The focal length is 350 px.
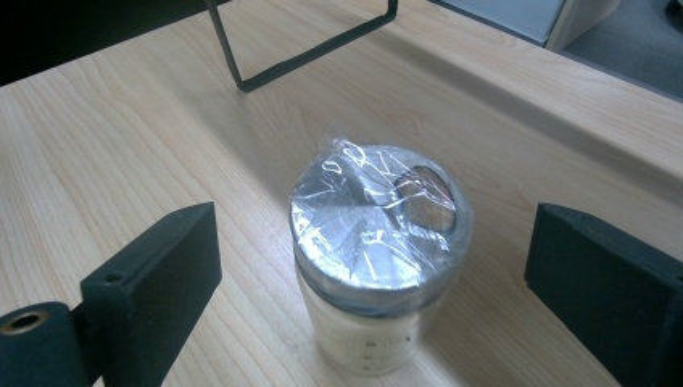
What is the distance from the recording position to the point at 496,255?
26.2cm

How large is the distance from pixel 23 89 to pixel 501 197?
0.521 m

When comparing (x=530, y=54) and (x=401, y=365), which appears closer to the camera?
(x=401, y=365)

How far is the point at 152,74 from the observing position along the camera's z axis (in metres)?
0.410

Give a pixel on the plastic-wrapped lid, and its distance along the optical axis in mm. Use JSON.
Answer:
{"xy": [379, 218], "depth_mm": 141}

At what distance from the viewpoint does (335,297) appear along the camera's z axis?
13.6 centimetres

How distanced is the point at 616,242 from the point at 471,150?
0.882ft

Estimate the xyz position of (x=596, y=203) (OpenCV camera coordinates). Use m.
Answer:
(0.208, 0.008, 0.284)

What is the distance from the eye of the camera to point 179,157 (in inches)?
12.92

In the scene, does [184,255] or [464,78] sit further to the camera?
[464,78]

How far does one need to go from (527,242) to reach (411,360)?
0.128 metres

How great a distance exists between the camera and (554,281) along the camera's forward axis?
8.3 cm

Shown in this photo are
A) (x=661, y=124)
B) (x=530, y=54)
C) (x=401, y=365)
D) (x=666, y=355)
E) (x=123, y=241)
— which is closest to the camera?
(x=666, y=355)

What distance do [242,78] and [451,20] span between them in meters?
0.293

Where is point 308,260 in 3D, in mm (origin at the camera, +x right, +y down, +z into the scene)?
(-13, 25, 135)

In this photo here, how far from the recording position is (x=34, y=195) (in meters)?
0.303

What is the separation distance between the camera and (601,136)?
1.093 ft

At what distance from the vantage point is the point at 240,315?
0.237m
